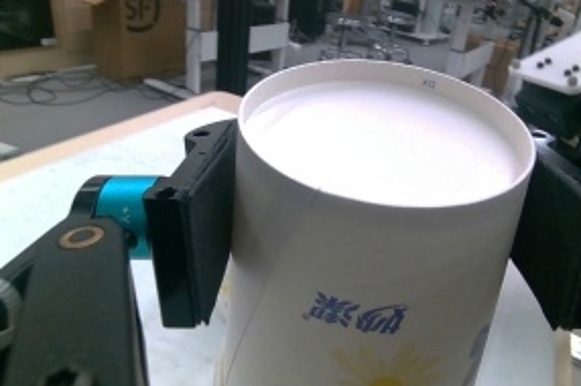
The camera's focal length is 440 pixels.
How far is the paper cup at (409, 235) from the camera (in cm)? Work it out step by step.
Actual size ≈ 5.2 cm
Endpoints: (236, 220), (509, 245)
Size in the image = √((509 − 236)² + (245 − 220)²) = 274 px
Depth = focal length × actual size ÷ size in the image = 440 × 5.2 ÷ 274 = 8.4 cm
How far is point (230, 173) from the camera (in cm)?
9.2
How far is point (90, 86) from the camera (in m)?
2.419
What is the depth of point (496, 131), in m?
0.095
